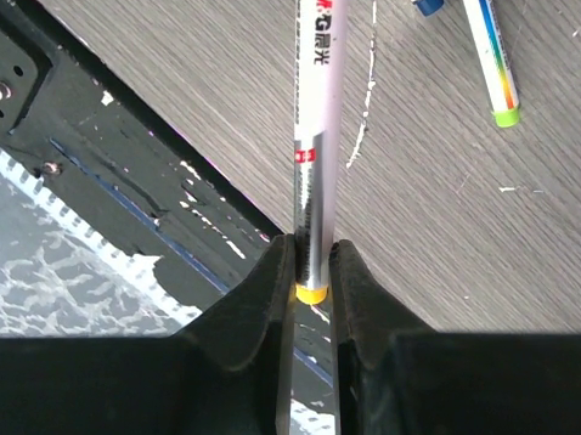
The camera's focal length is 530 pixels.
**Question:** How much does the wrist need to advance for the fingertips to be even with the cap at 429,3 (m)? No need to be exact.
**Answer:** Estimated 0.09 m.

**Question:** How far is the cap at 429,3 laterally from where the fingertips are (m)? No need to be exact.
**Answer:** I'd say 0.04 m right.

